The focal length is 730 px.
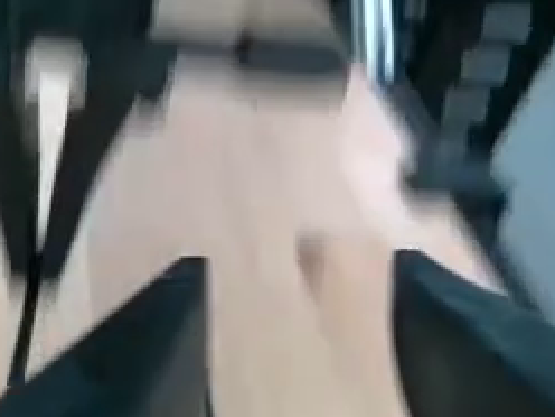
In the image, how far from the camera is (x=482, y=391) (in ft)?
0.258

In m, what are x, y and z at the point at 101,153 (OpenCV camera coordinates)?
(-0.055, -0.017, 0.222)

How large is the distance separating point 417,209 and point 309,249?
0.069 m

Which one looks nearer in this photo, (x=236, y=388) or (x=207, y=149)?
(x=236, y=388)

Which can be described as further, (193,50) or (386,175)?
(386,175)

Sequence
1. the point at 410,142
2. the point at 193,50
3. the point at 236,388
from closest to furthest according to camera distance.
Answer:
the point at 193,50 → the point at 236,388 → the point at 410,142

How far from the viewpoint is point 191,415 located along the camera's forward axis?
0.287 ft

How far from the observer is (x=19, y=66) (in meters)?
0.204

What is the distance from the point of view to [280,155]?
38.1cm

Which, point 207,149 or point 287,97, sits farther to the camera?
point 287,97

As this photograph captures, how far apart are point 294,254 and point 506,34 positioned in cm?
35.8

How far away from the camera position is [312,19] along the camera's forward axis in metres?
0.490

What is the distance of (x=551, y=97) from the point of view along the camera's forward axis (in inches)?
82.87

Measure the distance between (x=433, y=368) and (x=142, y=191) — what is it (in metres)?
0.263

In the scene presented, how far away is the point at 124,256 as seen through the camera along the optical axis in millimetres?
310

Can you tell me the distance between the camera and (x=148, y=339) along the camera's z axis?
0.252 feet

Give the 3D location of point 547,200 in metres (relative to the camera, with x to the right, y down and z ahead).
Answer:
(0.633, -0.022, 1.760)

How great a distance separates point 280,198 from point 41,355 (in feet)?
0.456

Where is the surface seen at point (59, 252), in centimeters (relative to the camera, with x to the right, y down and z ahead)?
(-7.1, 1.4, 23.4)

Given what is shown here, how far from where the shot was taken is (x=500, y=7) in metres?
0.578

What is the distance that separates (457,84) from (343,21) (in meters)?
0.164

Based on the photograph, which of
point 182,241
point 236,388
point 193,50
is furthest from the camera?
point 182,241

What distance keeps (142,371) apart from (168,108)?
0.330m
